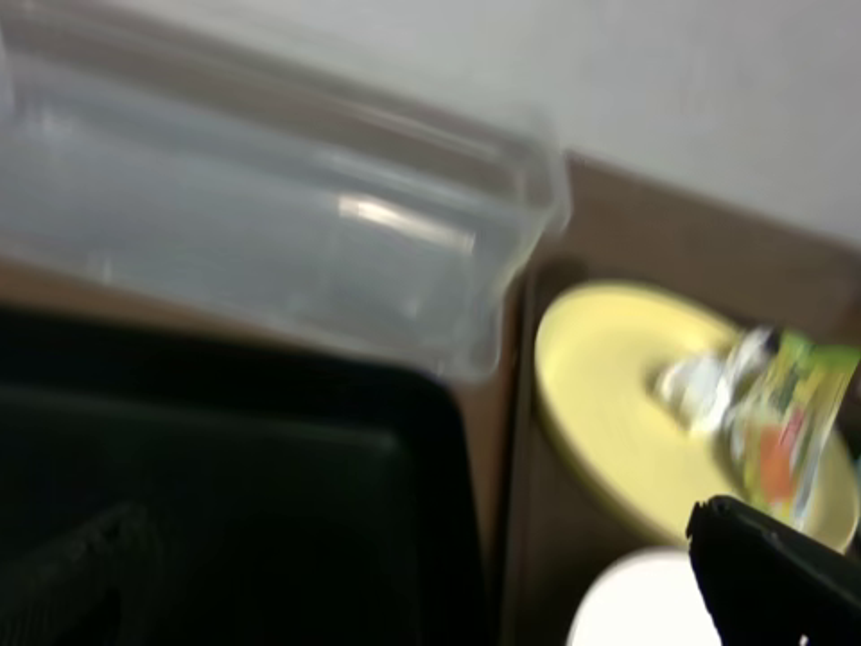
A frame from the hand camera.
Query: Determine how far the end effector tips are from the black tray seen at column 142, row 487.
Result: 16.4 cm
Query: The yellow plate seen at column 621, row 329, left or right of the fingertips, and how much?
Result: 12.8 cm right
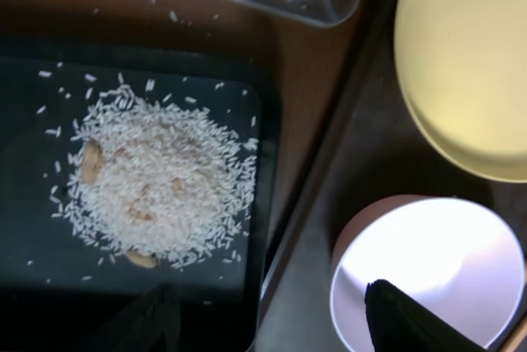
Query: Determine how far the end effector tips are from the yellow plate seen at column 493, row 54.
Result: 21.7 cm
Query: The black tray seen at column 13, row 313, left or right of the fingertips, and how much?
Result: 18.3 cm left
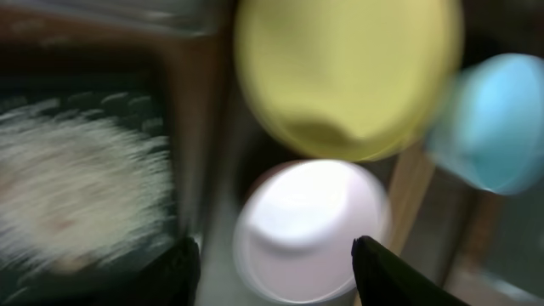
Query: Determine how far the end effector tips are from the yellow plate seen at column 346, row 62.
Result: 19.2 cm
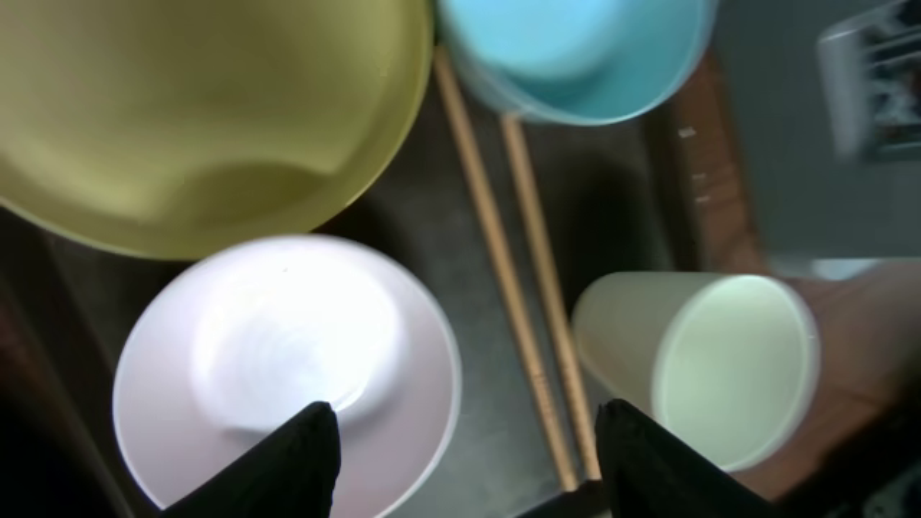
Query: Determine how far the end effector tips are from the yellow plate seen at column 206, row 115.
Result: 17.4 cm
